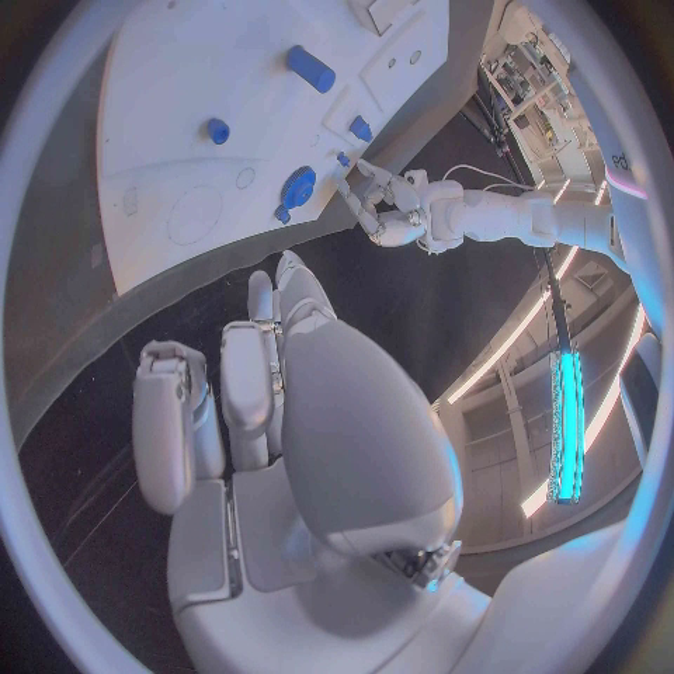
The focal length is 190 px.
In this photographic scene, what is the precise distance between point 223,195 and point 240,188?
22 mm

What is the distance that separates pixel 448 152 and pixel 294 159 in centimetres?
67.2

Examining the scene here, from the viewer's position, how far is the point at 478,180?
487mm

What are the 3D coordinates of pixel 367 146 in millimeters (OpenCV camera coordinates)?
(72, -298, 296)

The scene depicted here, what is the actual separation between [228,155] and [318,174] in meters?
0.18

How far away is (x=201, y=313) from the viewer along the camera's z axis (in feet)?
2.10

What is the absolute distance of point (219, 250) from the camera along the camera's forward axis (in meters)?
0.23

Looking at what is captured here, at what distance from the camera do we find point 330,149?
0.767ft

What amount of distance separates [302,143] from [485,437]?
3053 millimetres

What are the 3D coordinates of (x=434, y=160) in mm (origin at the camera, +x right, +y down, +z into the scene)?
(391, -527, 527)

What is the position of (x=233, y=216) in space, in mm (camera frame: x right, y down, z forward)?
(-123, -122, 205)

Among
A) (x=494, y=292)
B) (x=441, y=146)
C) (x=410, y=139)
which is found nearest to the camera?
(x=410, y=139)

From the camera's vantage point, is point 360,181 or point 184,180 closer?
point 184,180

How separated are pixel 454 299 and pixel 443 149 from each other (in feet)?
1.93

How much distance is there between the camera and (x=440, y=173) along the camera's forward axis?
53.6 cm

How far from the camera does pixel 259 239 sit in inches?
11.76

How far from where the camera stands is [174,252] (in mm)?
161

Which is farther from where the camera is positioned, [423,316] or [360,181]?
[423,316]

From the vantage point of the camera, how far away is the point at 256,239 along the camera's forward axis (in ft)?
0.95

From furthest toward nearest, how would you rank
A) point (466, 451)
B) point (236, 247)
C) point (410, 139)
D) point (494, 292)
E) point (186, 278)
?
point (466, 451), point (494, 292), point (410, 139), point (236, 247), point (186, 278)

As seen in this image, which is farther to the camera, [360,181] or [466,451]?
[466,451]

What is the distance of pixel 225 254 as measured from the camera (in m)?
0.25

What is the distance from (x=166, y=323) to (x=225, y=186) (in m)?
0.63
